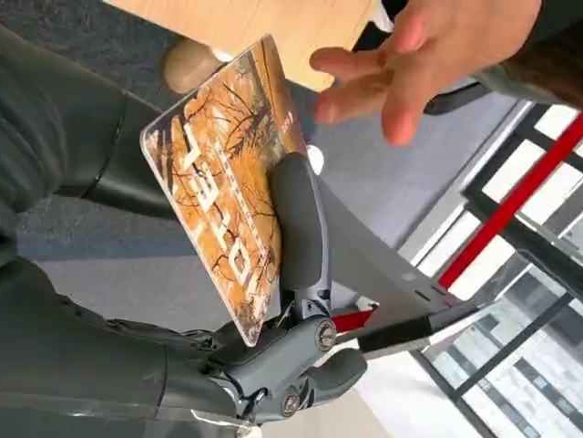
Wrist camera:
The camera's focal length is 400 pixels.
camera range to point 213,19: 40 cm.
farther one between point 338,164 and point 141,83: Point 338,164.
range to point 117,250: 161 cm.
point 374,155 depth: 205 cm.
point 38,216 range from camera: 133 cm.
